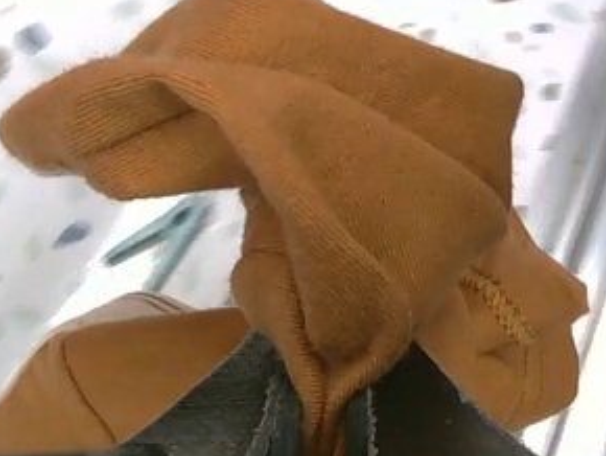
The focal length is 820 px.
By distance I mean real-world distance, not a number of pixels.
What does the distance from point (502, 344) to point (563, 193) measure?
1.029ft

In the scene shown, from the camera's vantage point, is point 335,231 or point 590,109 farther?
point 590,109

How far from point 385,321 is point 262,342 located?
18mm

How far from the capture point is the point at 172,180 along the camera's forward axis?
116 mm

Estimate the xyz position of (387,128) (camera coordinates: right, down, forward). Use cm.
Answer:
(1.2, -1.4, 11.1)

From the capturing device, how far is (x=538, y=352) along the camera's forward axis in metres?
0.16

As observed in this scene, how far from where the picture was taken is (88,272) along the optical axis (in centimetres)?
39.7

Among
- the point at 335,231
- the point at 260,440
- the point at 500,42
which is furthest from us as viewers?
the point at 500,42

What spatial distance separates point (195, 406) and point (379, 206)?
34 mm

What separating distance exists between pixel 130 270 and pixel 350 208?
310mm

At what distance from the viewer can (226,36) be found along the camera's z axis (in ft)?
0.37

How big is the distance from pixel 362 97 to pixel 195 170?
0.084ft

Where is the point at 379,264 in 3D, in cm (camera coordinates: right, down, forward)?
(1.0, 0.4, 10.2)

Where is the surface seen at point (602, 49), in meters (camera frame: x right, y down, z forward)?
(0.183, -0.109, 0.475)

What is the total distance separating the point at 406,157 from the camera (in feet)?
0.36

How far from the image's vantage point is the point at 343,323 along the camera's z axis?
100 mm

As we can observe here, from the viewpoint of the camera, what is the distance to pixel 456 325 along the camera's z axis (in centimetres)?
14.5

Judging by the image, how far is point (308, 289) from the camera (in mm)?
100

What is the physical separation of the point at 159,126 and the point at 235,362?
0.113 feet

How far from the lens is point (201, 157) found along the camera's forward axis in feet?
0.37

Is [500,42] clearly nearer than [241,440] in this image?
No

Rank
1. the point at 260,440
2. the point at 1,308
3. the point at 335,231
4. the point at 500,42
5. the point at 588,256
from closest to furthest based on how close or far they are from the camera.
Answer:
1. the point at 260,440
2. the point at 335,231
3. the point at 1,308
4. the point at 588,256
5. the point at 500,42

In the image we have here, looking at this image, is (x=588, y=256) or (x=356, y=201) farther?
(x=588, y=256)
